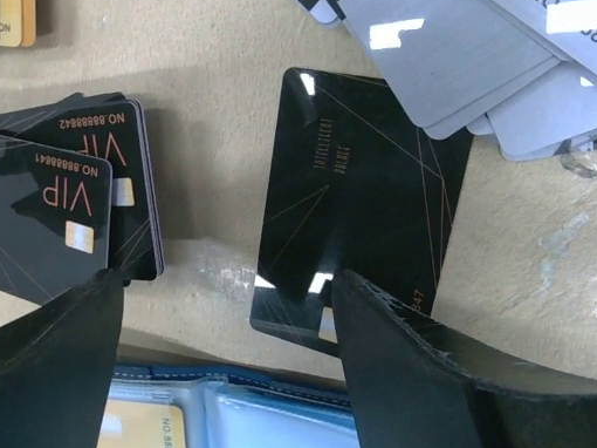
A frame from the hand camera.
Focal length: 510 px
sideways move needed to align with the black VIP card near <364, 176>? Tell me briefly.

1.5 inches to the right, more or less.

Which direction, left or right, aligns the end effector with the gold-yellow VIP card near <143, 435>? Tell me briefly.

Left, as far as I can tell.

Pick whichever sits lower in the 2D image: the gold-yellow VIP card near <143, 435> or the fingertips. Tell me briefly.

In the 2D image, the gold-yellow VIP card near <143, 435> appears lower than the fingertips.

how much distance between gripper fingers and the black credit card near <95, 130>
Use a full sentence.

The fingertips are 2.4 inches from the black credit card near <95, 130>.

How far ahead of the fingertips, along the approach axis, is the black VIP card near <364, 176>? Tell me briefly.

That'd be 0.8 inches.

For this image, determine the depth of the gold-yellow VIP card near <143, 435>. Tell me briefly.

7.0 inches.

